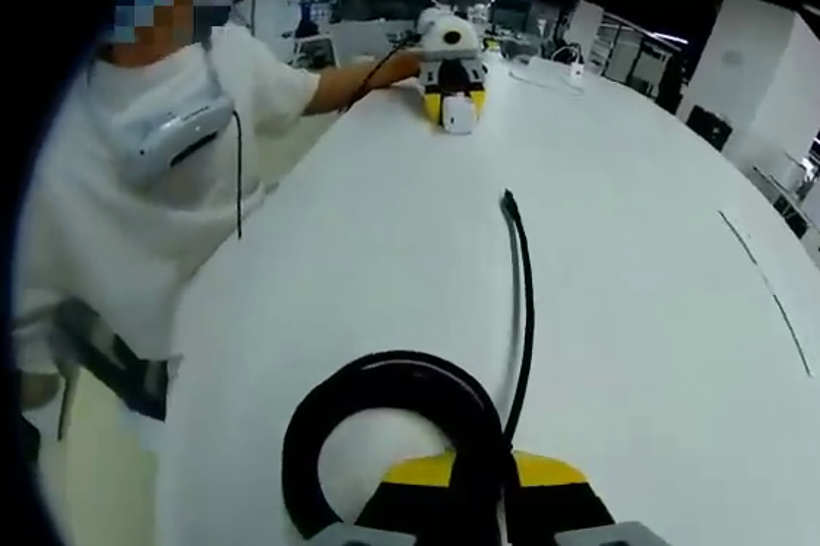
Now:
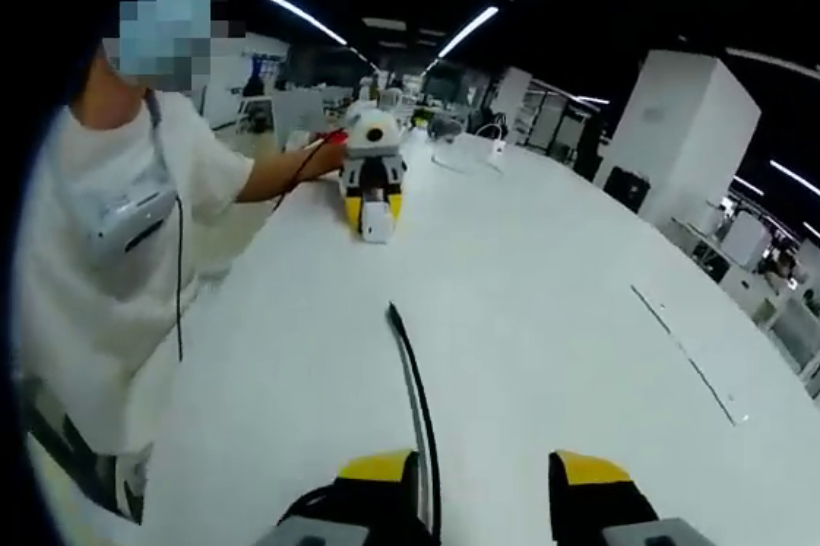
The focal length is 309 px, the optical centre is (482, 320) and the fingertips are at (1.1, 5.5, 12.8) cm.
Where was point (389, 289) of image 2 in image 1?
[475, 175]
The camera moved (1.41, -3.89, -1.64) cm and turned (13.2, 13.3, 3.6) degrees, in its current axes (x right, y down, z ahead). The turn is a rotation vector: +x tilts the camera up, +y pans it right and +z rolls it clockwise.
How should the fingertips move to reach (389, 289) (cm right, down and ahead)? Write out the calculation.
In image 1: (475, 175)
Lens distortion: too large to triangulate
Estimated depth: about 29.0 cm
Right of the camera: about -9.1 cm
Down from the camera: about -3.0 cm
Offset = (right, down, depth) - fingertips = (-9.1, -3.0, 29.0) - (1.1, 5.5, 12.8) = (-10.2, -8.5, 16.2) cm
Between the fingers? no
